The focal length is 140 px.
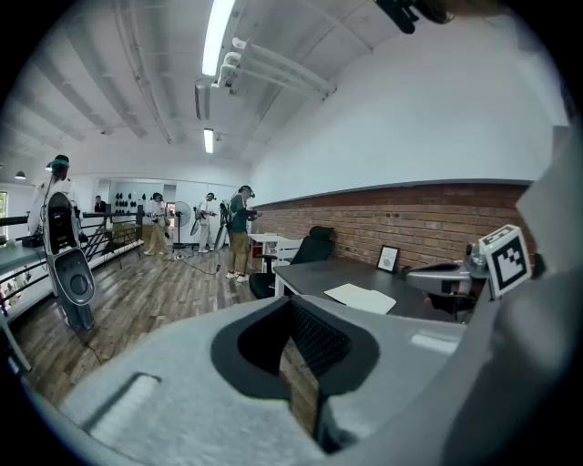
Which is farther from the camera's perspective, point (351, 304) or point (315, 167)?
point (315, 167)

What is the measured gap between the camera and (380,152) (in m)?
0.894

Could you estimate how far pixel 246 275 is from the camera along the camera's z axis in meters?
2.270

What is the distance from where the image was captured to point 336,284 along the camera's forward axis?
720mm

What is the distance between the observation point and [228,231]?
2142 millimetres

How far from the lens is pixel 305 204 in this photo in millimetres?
2007

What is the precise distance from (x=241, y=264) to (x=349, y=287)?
191.5cm

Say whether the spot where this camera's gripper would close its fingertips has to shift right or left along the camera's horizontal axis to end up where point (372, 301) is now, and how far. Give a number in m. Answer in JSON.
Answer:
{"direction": "right", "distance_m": 0.358}

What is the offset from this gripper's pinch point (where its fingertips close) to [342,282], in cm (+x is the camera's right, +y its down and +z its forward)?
(29.4, 25.6, 63.5)

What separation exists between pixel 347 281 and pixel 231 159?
500.4 cm

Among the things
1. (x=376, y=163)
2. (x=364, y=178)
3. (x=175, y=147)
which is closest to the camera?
(x=376, y=163)

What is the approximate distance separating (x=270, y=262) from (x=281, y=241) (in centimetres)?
27.9

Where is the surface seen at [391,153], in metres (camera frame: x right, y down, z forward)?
(0.759, -0.577, 0.817)

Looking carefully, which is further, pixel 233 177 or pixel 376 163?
pixel 233 177

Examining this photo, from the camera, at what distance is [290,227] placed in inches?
93.47

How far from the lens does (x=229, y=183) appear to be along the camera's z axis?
4.272 metres

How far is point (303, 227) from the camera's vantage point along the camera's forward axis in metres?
2.019

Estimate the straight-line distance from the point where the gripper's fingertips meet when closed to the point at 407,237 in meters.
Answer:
1.140

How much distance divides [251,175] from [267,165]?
1.453 m

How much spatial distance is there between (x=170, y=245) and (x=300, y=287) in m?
4.577

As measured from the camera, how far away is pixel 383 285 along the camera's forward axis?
0.688 metres

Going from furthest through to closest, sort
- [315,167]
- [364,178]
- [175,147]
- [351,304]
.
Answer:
[175,147], [315,167], [364,178], [351,304]

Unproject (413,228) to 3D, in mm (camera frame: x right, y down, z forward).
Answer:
(904, -7, 814)

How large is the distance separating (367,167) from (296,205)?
1.341 meters

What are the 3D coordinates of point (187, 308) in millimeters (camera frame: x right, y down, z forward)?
(-1196, 923, 1243)

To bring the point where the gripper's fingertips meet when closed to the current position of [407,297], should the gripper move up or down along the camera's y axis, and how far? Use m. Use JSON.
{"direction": "down", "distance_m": 0.289}

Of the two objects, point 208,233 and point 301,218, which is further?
point 208,233
